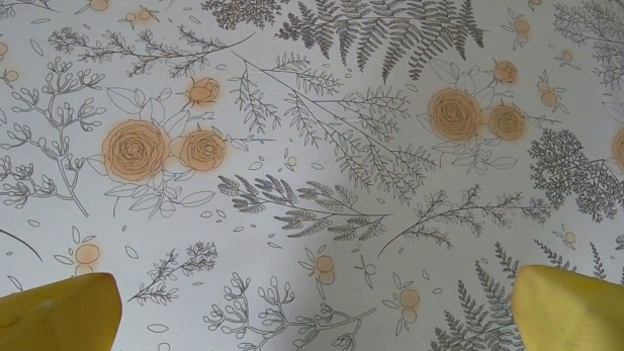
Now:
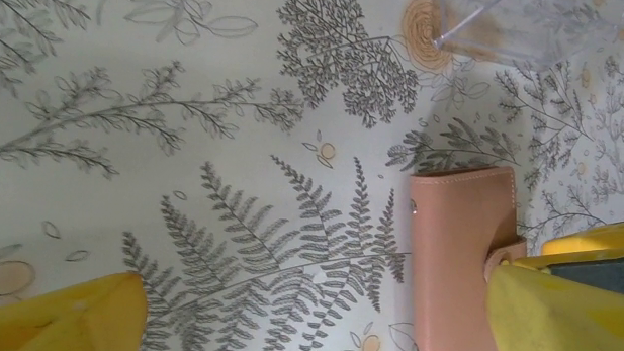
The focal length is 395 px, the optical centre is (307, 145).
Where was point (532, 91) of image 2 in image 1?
out of view
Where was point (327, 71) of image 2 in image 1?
[563, 185]
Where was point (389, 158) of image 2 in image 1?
[617, 244]
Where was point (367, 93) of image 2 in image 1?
[593, 198]
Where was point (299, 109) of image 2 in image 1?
[548, 210]
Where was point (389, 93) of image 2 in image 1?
[610, 198]
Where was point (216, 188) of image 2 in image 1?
[504, 258]
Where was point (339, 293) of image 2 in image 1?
hidden
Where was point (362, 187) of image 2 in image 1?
[599, 264]
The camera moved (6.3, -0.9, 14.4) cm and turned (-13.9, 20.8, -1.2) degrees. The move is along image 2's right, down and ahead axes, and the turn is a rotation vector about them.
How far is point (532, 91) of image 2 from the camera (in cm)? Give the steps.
In image 1: out of view, so can't triangulate
Depth ≈ 25.9 cm
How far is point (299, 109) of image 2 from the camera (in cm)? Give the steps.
In image 1: (548, 210)
Lens distortion: small
With the camera's turn undone = (548, 210) rotated by (13.9, -20.8, 1.2) degrees = (379, 113)
Parallax in x = 379 - 299 = 80 px
Pixels from centre = 379 - 307 = 72 px
Depth = (focal length · move right - pixels from centre · move ahead) / parallax = (395 · 6.3 - 72 · 14.4) / 80 = (2488.5 - 1036.8) / 80 = 1451.7 / 80 = 18.1 cm
